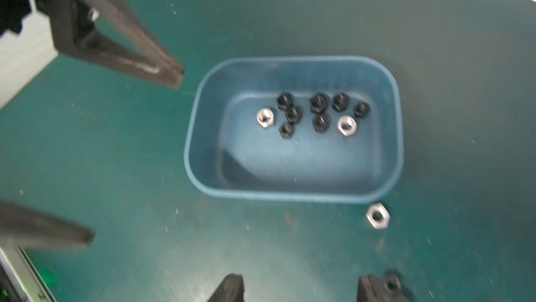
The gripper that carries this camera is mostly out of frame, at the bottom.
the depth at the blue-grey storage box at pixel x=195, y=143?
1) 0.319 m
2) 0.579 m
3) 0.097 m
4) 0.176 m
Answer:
1) 0.319 m
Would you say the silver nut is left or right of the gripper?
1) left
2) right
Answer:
2) right
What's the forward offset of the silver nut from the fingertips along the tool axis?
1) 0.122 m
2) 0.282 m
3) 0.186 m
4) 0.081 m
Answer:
3) 0.186 m
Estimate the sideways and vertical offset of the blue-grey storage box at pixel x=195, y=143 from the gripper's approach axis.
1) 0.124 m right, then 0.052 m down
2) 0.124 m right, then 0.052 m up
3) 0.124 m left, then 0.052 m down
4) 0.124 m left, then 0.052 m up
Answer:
3) 0.124 m left, then 0.052 m down
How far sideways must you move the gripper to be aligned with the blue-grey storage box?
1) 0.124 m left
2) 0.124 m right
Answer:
1) 0.124 m left
